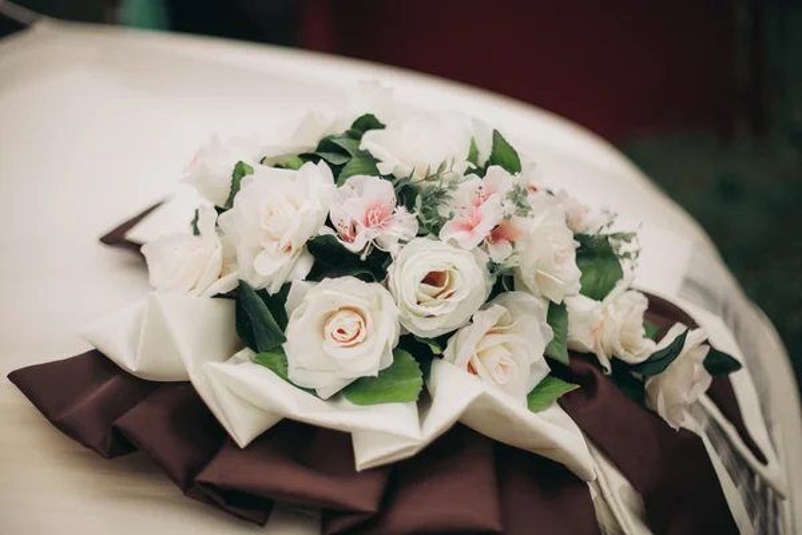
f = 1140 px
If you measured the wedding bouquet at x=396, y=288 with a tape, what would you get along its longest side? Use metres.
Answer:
0.411
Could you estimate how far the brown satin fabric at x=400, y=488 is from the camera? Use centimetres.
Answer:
74.9
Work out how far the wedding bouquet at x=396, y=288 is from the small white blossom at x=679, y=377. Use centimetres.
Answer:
23.8
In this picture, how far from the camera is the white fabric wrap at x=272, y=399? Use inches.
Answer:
29.1
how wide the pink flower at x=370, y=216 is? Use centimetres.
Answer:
6.0
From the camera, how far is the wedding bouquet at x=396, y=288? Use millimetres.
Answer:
756
